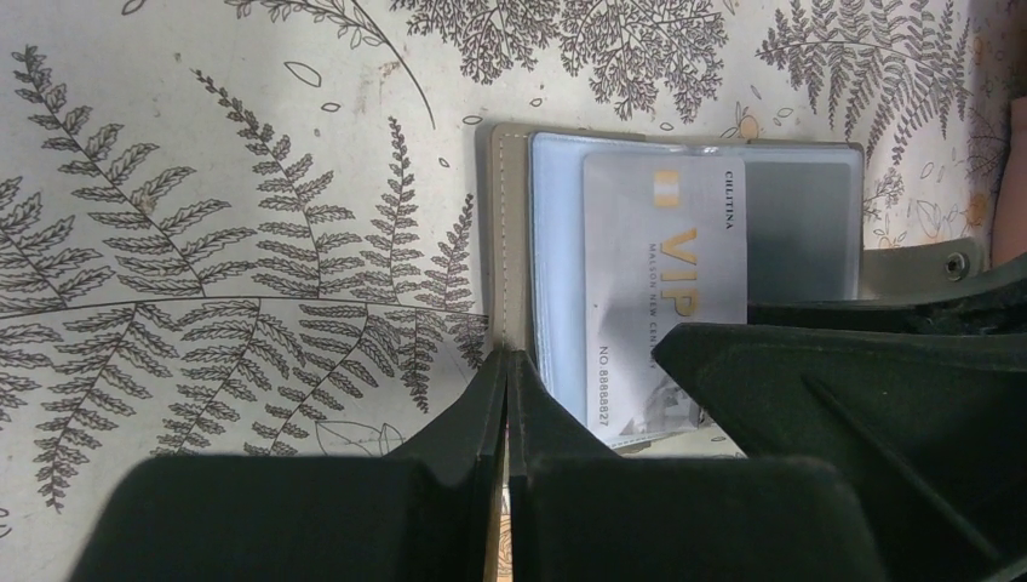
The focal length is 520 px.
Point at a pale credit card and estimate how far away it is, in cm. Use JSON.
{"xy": [665, 200], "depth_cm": 16.0}
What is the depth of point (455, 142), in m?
0.14
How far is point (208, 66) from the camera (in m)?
0.11
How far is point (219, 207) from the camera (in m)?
0.12
